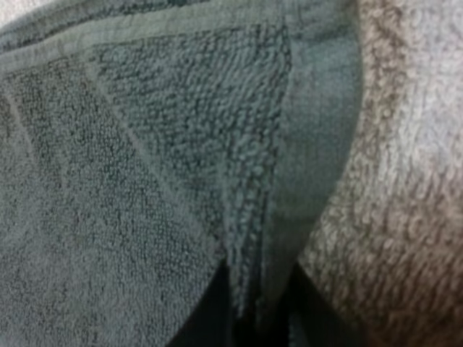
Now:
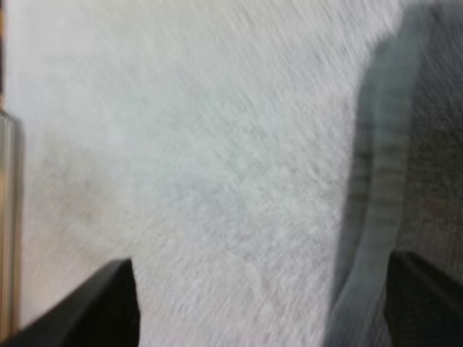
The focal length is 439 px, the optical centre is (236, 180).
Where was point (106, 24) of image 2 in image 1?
out of view
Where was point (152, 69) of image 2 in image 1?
out of view
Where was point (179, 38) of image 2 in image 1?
out of view
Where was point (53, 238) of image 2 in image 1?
out of view
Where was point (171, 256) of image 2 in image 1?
out of view
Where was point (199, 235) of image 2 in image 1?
out of view
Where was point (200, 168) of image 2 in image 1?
out of view
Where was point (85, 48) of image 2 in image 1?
out of view
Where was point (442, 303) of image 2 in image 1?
on the gripper
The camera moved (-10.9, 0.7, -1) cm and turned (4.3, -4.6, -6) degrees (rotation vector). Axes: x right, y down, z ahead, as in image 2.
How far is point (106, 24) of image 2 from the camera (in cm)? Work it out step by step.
Match in image 1: out of view, so can't triangulate
Depth by eye ≈ 34.1 cm
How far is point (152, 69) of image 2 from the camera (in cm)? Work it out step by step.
Match in image 1: out of view, so can't triangulate
Depth by eye ≈ 30.1 cm
